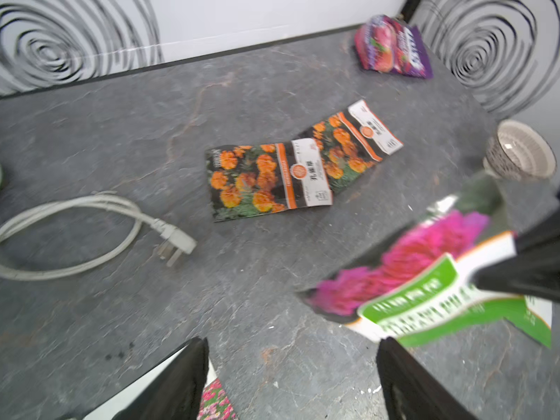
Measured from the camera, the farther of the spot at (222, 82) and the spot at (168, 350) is the spot at (222, 82).
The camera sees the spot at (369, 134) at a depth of 16.2 inches.
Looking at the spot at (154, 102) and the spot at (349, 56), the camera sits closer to the spot at (154, 102).
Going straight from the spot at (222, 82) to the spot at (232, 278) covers 12.1 inches.
